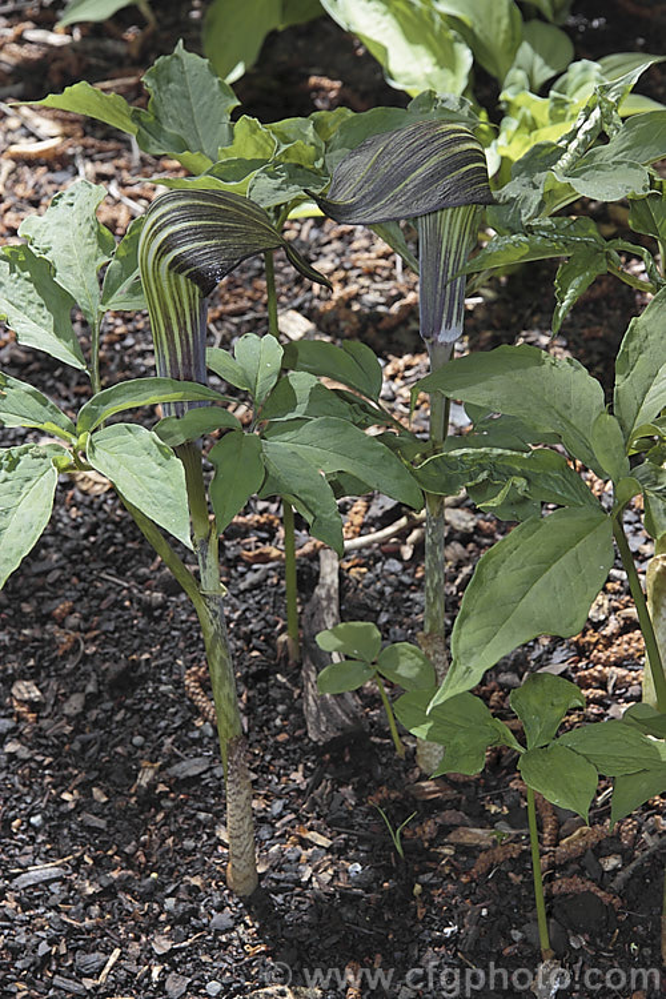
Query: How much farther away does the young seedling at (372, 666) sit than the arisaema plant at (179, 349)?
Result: 146mm
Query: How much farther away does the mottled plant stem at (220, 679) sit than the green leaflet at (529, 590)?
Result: 154mm
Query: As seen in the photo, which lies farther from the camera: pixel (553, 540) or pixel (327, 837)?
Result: pixel (327, 837)
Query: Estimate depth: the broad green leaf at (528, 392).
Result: 788mm
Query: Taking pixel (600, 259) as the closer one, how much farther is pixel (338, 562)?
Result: 316mm
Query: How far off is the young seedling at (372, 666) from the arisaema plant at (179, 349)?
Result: 245mm
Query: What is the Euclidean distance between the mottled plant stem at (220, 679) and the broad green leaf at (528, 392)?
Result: 236mm
